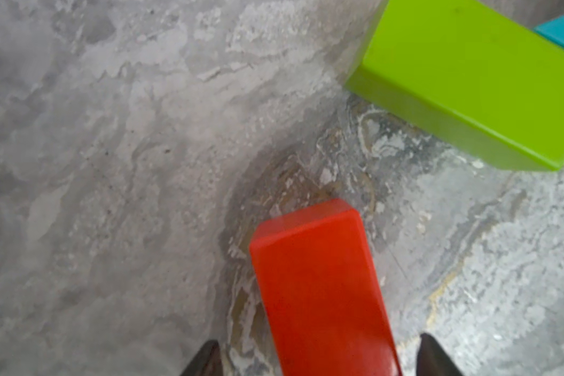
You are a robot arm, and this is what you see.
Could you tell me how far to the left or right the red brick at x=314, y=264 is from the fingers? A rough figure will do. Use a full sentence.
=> The horizontal offset in the image from the tool tip to the red brick is 1 mm to the left.
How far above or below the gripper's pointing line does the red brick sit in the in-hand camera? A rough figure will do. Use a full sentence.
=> For the arm to point straight at the red brick, its up/down shift in the gripper's own frame is 27 mm up.
